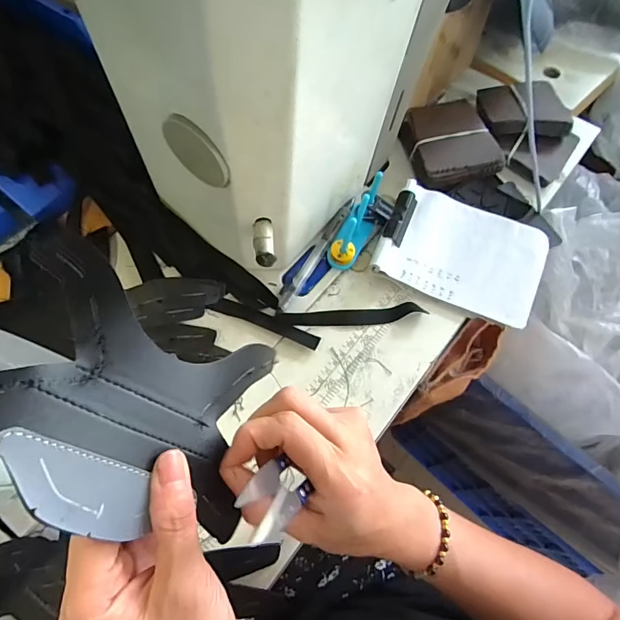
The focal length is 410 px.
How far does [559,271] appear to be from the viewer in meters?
0.47

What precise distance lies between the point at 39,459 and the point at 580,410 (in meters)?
0.54

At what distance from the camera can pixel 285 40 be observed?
0.568 feet

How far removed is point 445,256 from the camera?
0.38 metres

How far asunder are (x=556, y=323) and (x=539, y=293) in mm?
46

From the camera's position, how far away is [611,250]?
0.52 metres

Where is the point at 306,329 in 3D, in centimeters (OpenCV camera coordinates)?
(-0.2, 1.7, 36.1)

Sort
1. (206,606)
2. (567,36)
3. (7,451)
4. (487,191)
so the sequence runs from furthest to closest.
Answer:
(567,36) > (487,191) > (206,606) > (7,451)

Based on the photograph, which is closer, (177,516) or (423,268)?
(177,516)

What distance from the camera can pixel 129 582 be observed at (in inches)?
6.85

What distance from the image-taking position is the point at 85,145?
0.38 metres

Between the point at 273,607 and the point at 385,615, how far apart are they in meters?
0.12

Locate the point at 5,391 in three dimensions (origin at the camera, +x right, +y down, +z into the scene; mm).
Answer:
(-115, 31, 159)

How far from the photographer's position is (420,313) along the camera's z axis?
0.36 m

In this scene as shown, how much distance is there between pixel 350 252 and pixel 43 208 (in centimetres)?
27.4

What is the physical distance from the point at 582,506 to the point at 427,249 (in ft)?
1.61

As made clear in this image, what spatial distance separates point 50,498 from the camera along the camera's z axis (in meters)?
0.15

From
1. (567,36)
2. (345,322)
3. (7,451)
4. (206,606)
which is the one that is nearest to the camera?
(7,451)

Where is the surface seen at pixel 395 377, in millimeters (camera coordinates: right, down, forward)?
(72, 56, 340)

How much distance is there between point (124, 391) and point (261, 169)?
0.15 meters

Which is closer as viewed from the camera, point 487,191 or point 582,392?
point 487,191

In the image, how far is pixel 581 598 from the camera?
0.28 meters

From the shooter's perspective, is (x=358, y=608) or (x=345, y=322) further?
(x=358, y=608)
